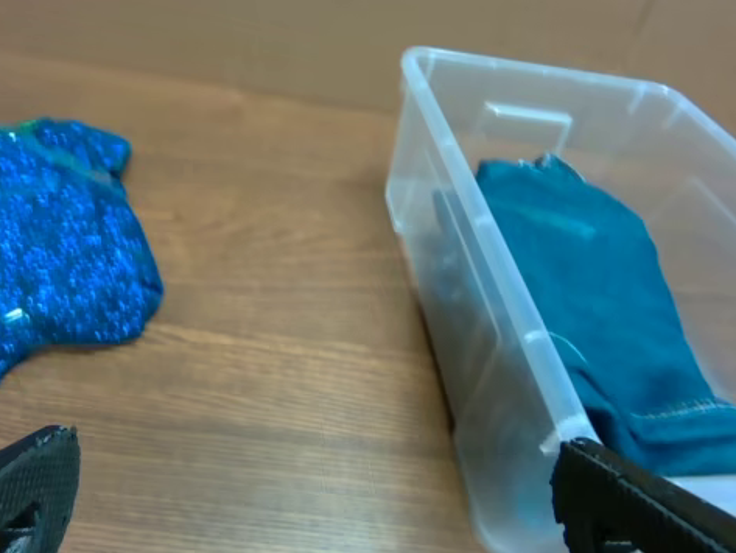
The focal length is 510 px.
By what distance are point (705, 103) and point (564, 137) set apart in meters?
0.293

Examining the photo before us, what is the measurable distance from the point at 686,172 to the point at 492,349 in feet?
1.035

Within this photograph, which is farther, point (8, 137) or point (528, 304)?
point (8, 137)

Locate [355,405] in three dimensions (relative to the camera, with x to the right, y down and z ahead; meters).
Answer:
(-0.009, 0.086, 0.337)

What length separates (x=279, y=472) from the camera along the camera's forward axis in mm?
293

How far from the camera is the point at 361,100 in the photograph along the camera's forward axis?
0.633 m

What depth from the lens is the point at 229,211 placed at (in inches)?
17.47

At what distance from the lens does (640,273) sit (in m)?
0.400

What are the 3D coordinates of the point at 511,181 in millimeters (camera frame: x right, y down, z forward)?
(117, -78, 429)

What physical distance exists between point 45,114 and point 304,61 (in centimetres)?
28.9

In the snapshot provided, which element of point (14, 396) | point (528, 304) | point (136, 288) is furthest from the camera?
point (136, 288)

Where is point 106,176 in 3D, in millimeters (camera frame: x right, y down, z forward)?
(-207, -79, 381)

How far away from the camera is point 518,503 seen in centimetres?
25.7

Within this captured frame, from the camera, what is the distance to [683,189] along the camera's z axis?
0.472 m

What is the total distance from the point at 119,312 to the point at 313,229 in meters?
0.189

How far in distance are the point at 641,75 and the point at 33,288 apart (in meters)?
0.685

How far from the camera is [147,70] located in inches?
23.01

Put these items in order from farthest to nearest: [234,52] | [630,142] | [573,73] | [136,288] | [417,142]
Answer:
1. [234,52]
2. [630,142]
3. [573,73]
4. [417,142]
5. [136,288]

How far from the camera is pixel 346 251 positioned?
1.448 ft

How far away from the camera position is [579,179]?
0.451m

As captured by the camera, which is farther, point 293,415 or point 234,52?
point 234,52

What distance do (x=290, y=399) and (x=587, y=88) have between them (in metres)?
0.390
